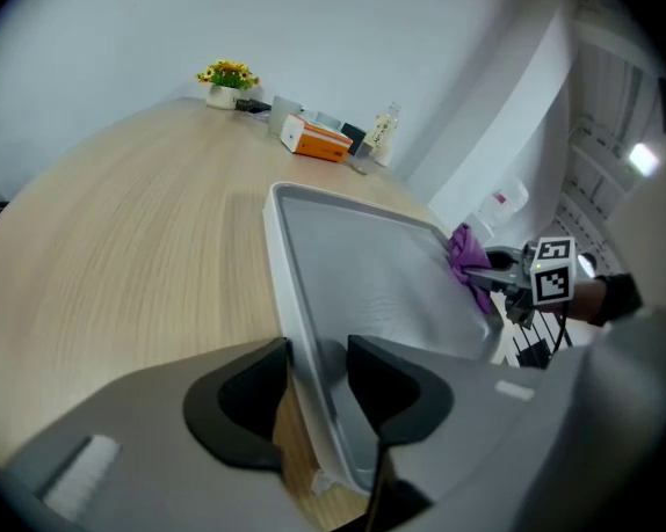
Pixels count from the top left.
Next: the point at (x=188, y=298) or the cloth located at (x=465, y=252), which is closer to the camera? the point at (x=188, y=298)
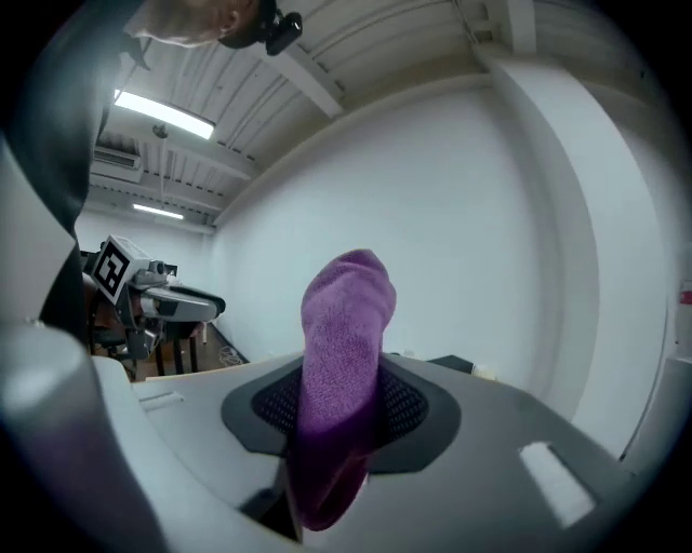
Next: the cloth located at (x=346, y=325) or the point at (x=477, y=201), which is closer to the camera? the cloth located at (x=346, y=325)
